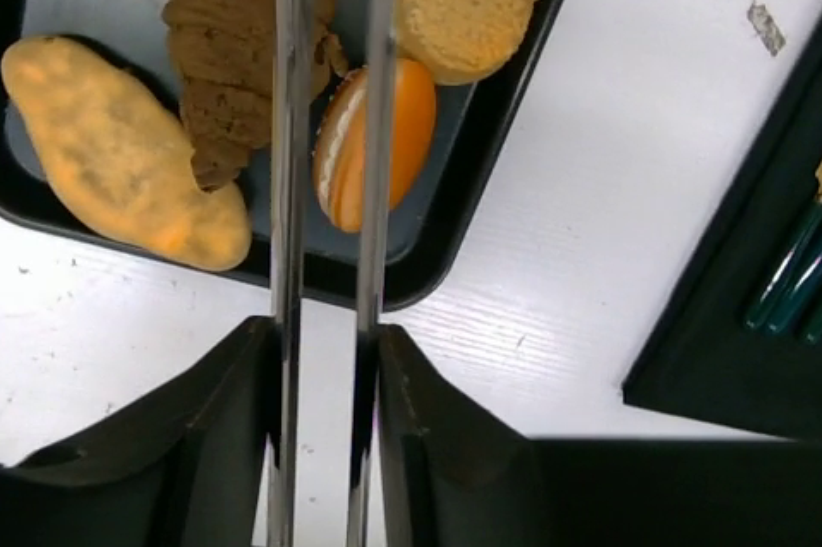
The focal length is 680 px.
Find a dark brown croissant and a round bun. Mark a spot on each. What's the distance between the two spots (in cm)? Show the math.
Dark brown croissant: at (229, 54), depth ≈ 25.6 cm
Round bun: at (465, 2), depth ≈ 27.7 cm
Offset across the image ≈ 9.8 cm
Depth offset = 27.7 − 25.6 = 2.1 cm
Total distance = √(offset across the image² + depth offset²) = √(9.8² + 2.1²) = 10.0 cm
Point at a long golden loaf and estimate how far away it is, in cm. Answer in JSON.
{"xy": [126, 156], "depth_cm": 28.7}
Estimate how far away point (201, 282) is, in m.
0.356
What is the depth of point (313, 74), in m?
0.277
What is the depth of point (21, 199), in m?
0.312
